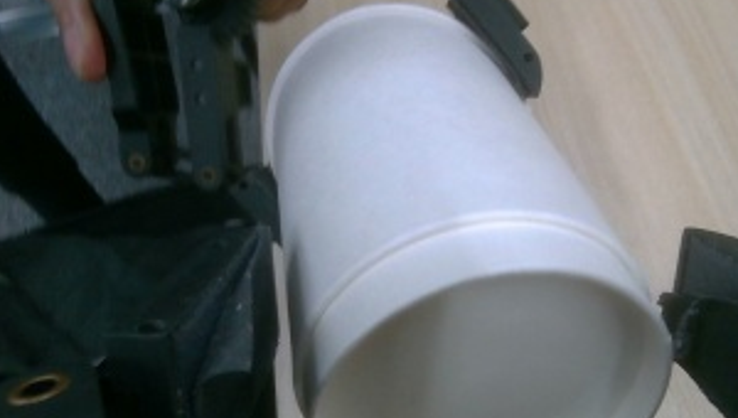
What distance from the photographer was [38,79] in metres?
1.211

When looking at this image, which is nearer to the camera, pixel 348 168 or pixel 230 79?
pixel 348 168

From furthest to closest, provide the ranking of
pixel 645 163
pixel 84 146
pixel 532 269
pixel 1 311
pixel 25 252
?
pixel 84 146
pixel 25 252
pixel 1 311
pixel 645 163
pixel 532 269

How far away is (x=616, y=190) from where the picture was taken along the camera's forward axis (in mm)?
224

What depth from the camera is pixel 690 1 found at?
0.262m

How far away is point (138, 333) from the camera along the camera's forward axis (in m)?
0.067

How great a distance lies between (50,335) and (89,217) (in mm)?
164

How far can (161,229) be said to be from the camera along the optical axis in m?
0.423

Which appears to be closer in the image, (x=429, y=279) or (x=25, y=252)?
(x=429, y=279)

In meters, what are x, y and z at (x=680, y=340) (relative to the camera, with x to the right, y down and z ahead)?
(0.054, 0.023, 0.087)

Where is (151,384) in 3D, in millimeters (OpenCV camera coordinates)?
(-26, 21, 66)

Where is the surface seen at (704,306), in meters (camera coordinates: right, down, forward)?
(0.055, 0.016, 0.082)

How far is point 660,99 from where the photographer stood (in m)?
0.239

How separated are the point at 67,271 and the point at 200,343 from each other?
341mm

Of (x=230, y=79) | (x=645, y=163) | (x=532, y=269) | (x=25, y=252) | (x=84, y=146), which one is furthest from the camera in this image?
(x=84, y=146)

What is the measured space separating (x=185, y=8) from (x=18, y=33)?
4.470 ft

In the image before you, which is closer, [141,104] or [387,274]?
[387,274]

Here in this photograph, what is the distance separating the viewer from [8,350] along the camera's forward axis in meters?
0.293

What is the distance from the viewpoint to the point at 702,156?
0.223 metres

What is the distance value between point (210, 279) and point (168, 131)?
0.381 feet

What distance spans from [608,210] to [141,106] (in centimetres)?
18.2

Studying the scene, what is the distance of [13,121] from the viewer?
41.8 centimetres

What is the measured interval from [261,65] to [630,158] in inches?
7.46
